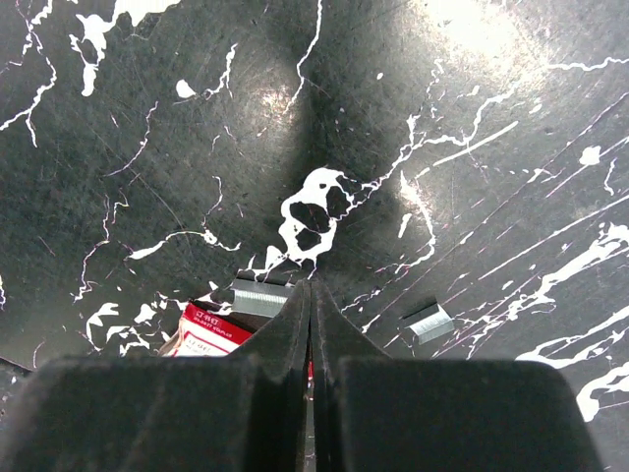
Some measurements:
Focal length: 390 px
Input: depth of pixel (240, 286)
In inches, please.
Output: The camera is 7 in from pixel (240, 286).
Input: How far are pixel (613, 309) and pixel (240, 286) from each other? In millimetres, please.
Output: 158 mm or so.
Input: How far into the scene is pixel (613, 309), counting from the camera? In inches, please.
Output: Roughly 6 in from the viewpoint.
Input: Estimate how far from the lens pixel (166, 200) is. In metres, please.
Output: Maybe 0.15 m.
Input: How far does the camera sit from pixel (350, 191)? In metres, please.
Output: Around 0.14 m.
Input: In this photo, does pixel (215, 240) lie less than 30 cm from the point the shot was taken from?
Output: Yep
